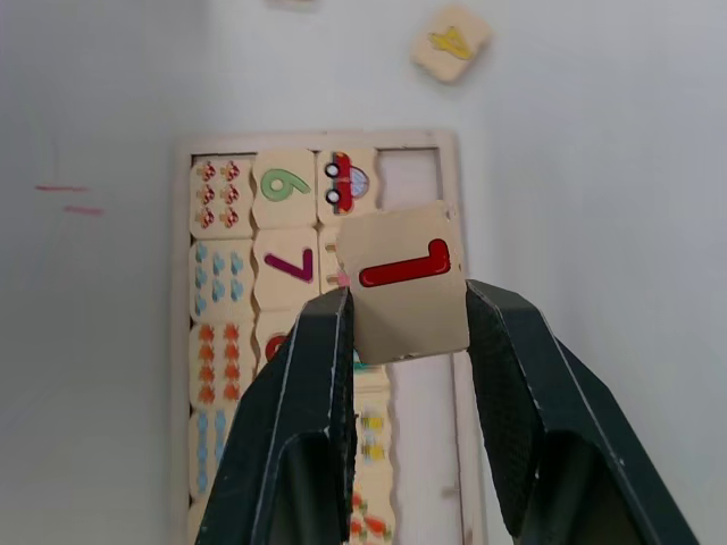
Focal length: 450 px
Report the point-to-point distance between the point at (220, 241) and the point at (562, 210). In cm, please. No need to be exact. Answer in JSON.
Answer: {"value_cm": 16}
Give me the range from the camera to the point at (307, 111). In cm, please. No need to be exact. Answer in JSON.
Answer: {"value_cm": 21}
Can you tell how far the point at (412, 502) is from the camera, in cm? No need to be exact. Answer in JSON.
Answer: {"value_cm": 19}
